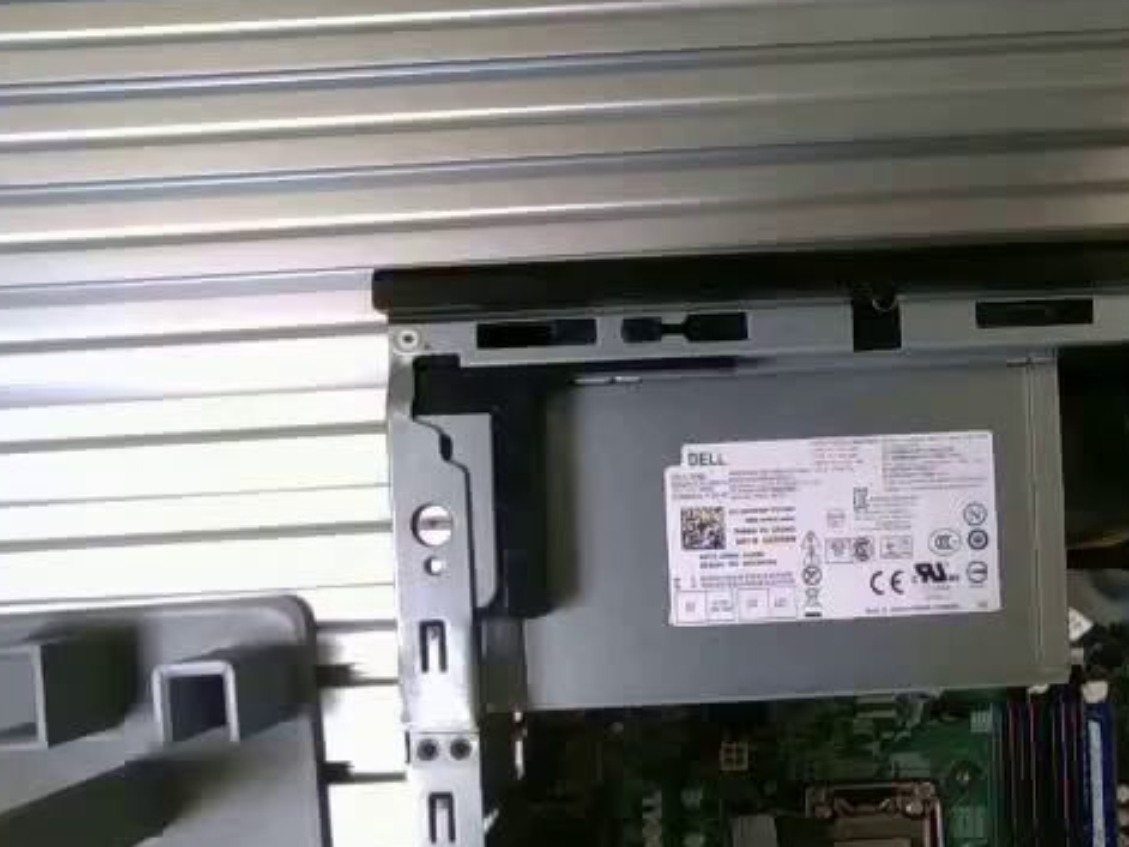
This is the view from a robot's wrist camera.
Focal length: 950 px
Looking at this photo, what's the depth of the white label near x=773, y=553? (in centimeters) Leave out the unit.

22.3

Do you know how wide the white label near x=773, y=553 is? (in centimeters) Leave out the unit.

4.3

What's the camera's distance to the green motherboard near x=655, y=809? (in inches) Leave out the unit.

14.5

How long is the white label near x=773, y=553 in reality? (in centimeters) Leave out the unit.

7.9

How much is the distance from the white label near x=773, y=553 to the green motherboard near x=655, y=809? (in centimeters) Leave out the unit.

17.8

